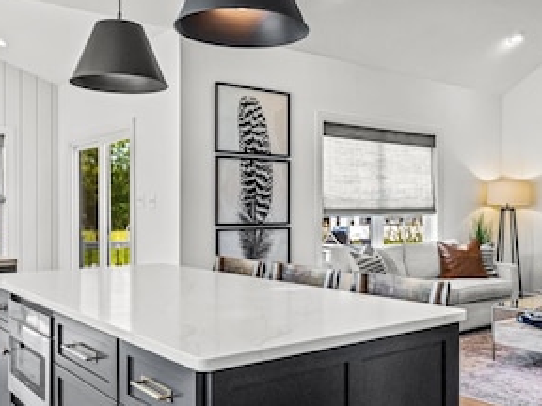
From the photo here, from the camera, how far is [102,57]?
275 centimetres

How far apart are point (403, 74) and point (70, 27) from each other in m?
3.34

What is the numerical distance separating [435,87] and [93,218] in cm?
402

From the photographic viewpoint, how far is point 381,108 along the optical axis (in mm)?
6505

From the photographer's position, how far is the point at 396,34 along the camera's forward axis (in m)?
6.00

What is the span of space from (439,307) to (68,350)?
124 cm

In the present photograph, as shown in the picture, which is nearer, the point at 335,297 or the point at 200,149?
the point at 335,297

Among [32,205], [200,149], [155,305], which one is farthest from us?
[32,205]

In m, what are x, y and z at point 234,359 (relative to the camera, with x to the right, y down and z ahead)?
(-0.08, 0.36, 1.42)

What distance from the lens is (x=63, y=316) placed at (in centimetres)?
216

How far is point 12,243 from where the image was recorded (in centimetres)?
725

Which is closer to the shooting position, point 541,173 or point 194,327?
point 194,327

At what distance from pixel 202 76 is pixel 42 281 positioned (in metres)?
2.73

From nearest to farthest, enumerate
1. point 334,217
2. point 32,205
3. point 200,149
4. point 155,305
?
point 155,305 → point 200,149 → point 334,217 → point 32,205

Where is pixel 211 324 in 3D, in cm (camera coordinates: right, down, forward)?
(-16, 34, 176)

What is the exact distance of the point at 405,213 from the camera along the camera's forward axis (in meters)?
6.79

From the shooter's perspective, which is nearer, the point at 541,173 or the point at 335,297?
the point at 335,297

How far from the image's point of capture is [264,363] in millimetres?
1491

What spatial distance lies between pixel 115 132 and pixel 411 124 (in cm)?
307

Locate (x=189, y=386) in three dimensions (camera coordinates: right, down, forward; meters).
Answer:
(-0.19, 0.42, 1.44)

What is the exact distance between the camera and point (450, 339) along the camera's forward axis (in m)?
1.91

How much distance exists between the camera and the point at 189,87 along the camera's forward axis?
5.08 metres

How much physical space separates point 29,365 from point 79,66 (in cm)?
125
